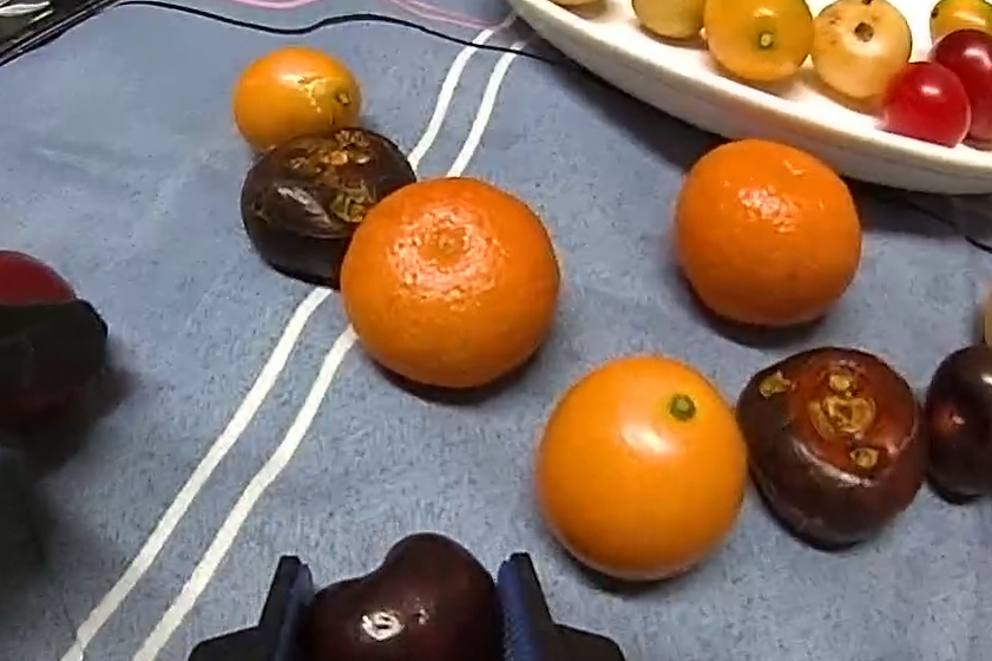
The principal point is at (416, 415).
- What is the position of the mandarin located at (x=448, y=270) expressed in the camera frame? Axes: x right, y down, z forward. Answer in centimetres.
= 0.8, -2.3, 13.6
